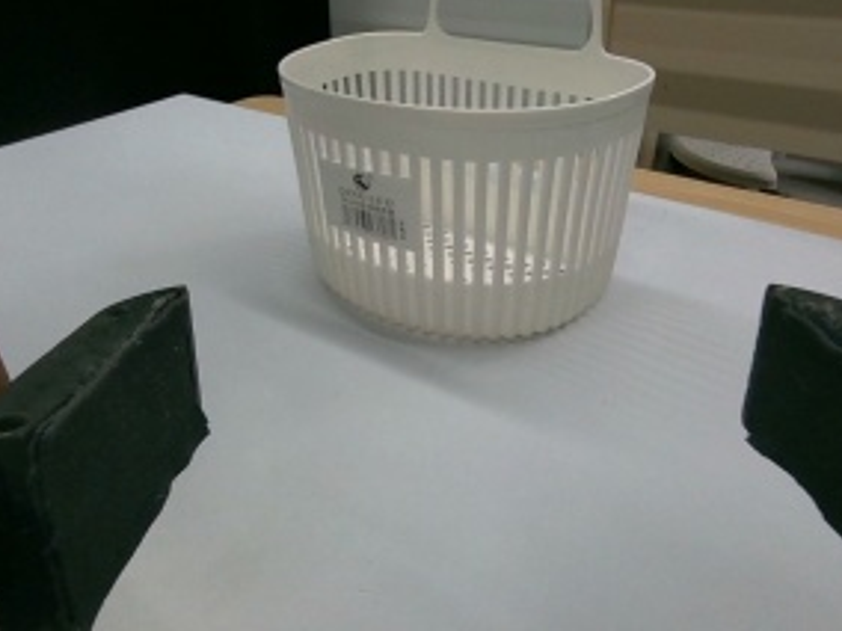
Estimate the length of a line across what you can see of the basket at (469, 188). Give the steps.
True span ≈ 15.9 cm
Opposite edges: (310, 238), (635, 60)
Span in pixels = √((635 − 310)² + (238 − 60)²) = 371 px
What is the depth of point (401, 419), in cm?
23.4
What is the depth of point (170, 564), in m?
0.184
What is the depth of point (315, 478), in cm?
21.1
